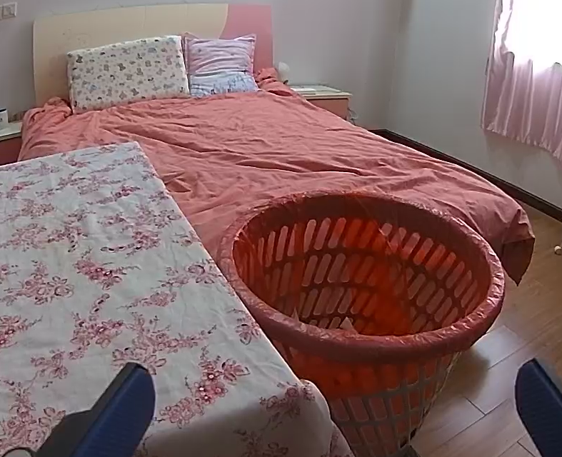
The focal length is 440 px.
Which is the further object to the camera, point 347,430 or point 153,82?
point 153,82

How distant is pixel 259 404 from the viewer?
9.51 inches

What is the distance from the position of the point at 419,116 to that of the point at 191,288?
10.481ft

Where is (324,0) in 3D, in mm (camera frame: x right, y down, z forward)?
(271, -1651, 2864)

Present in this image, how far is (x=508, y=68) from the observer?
237.5 centimetres

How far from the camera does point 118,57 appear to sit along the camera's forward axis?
2.214 metres

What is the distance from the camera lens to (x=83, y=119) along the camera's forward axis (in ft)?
6.506

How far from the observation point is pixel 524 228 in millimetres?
1233

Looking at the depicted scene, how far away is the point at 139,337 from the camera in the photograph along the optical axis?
0.943ft

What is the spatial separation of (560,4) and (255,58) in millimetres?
1932

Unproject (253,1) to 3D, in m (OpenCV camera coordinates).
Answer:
(-0.218, -1.514, 2.657)

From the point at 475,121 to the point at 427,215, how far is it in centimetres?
262.6

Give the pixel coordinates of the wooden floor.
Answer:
[513, 429]

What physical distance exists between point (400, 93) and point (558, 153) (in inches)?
58.17

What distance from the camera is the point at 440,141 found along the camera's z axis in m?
3.060

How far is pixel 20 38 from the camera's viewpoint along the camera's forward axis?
208.3cm

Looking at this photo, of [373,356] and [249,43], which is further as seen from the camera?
[249,43]

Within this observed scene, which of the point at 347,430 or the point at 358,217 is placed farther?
the point at 358,217
